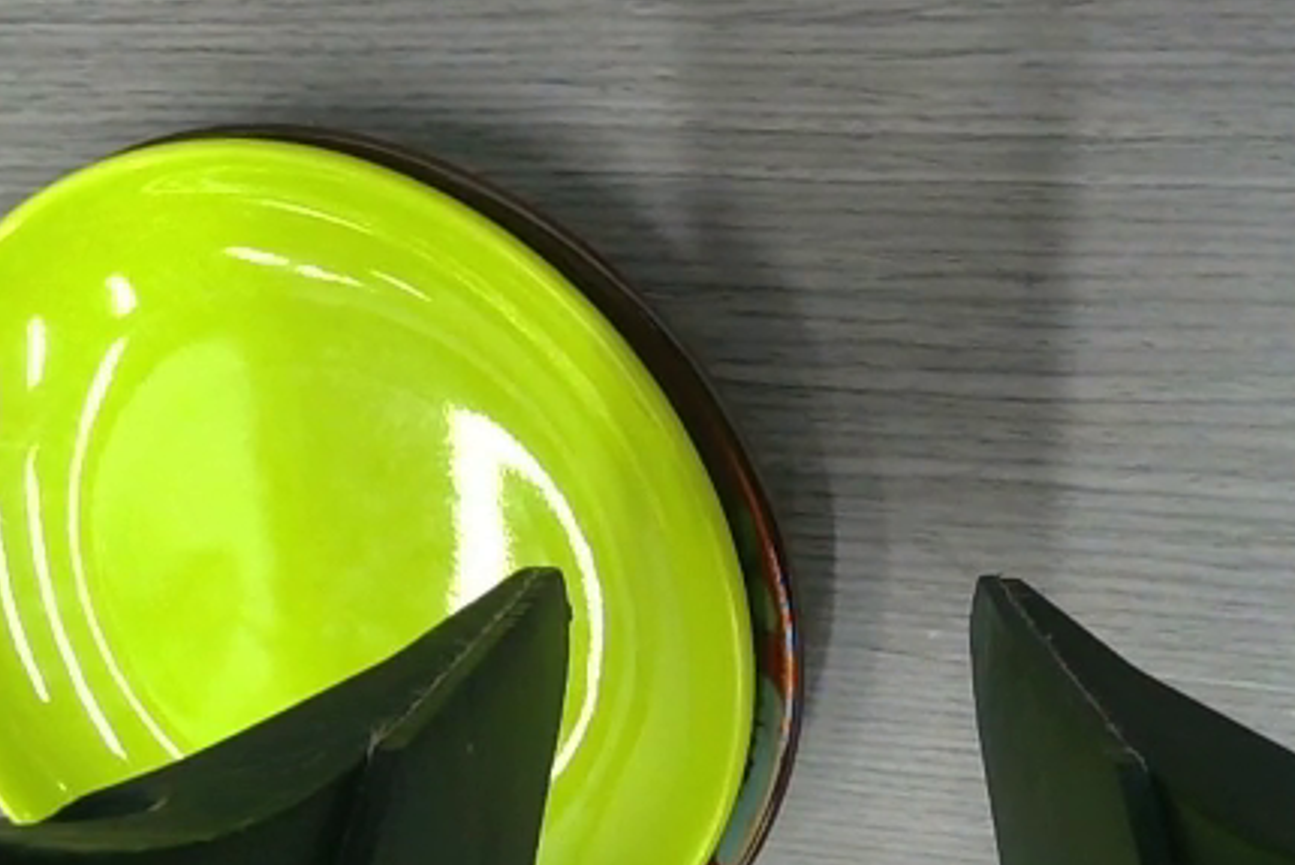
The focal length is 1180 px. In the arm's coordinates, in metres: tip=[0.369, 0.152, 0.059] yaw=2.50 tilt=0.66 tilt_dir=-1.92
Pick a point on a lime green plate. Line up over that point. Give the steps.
Lime green plate: pixel (248, 405)
Going straight down, the gripper lands at: (823, 506)
Error right in the image ~ -0.093 m
Error up in the image ~ 0.014 m
Image right, in the arm's axes = (cos(yaw), sin(yaw)) = (cos(2.50), sin(2.50)) = (-0.801, 0.598)
Image up, in the arm's axes = (-sin(yaw), cos(yaw)) = (-0.598, -0.801)
Move = error right * image right + error up * image up = -0.093 * (-0.801, 0.598) + 0.014 * (-0.598, -0.801) = (0.066, -0.067) m
Target = tip + move = (0.369, 0.152) + (0.066, -0.067) = (0.435, 0.085) m
Distance to move = sqrt(0.066**2 + (-0.067)**2) = 0.094 m
Already lined up (within 0.02 m)? 0.094 >= 0.02, so no
